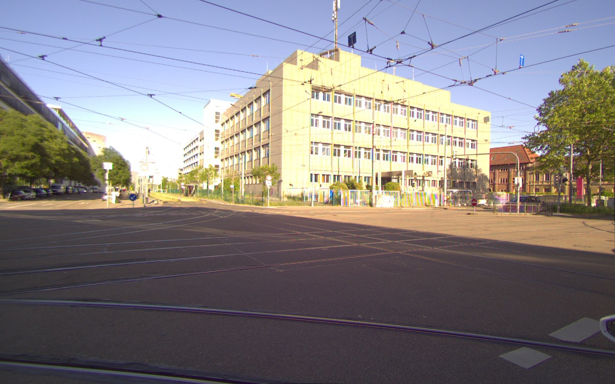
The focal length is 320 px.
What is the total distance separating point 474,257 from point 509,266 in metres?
0.99

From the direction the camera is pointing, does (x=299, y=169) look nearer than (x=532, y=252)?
No

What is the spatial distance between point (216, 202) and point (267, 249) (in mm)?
40273

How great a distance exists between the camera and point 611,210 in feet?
99.0

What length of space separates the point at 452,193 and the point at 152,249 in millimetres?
45372

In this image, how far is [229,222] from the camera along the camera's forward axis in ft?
54.9

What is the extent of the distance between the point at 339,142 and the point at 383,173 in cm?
964

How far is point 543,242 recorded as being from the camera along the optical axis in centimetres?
1045

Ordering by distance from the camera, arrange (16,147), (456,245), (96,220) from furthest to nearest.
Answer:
1. (16,147)
2. (96,220)
3. (456,245)

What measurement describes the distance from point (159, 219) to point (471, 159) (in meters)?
76.8

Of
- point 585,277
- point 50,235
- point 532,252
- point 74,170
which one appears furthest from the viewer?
point 74,170

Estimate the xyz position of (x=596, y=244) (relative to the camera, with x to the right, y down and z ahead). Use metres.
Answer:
(9.06, 1.54, 9.99)

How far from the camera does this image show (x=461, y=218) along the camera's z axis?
801 inches

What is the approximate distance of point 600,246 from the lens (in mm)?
9658

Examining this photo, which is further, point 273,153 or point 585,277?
point 273,153

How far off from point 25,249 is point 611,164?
173ft

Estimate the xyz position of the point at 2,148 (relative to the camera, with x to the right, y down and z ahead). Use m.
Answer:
(-34.11, -4.84, 34.97)

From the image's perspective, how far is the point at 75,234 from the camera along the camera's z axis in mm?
12253

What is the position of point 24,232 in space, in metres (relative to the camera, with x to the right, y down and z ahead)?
(-11.26, 1.46, 12.44)

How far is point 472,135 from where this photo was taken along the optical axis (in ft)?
253

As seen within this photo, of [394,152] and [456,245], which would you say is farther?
[394,152]

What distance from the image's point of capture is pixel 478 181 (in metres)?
78.2

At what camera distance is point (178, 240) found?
10578 mm
